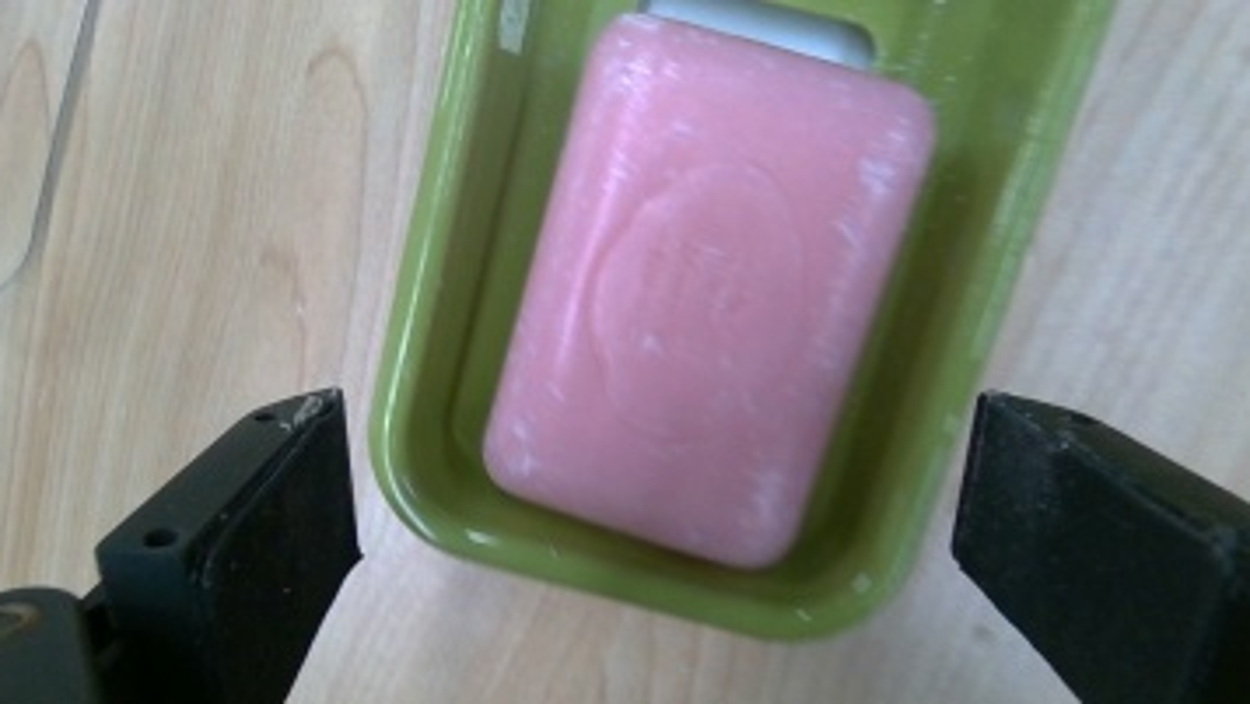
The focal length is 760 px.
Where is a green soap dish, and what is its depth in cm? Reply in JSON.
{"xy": [992, 57], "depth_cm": 12.2}
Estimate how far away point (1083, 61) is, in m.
0.11
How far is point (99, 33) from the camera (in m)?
0.15
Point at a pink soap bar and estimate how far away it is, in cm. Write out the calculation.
Location: (744, 155)
Endpoints: (618, 530), (777, 52)
Apparent span = sqrt((777 - 618)^2 + (530 - 52)^2) = 504 px
True span: about 7.2 cm
Distance from the camera = focal length * true span / apparent span = 760 * 7.2 / 504 = 10.9 cm
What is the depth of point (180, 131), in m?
0.16
